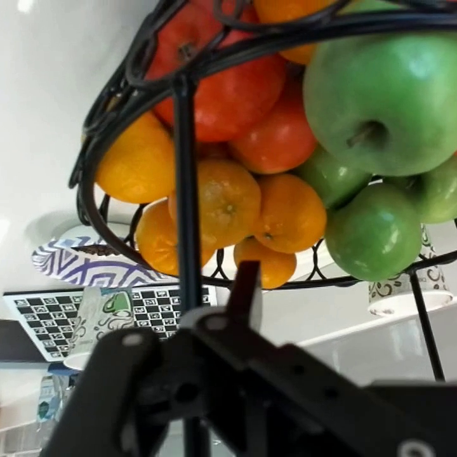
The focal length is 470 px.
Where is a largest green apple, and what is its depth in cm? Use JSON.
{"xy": [393, 83], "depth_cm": 16.3}
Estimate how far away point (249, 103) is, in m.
0.227
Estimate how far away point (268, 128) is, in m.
0.264
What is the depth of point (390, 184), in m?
0.333
